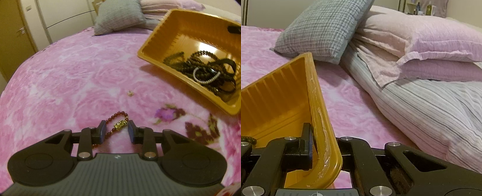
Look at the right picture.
* **camera-nearest of the striped quilt near [476, 122] and the grey checked pillow near [331, 23]:** striped quilt
* **camera-nearest of point [456, 71] and point [272, 103]:** point [272, 103]
* **front-most of point [305, 151], point [438, 119]:** point [305, 151]
* **the striped quilt near [476, 122] / the grey checked pillow near [331, 23] distance (millimeters):** 514
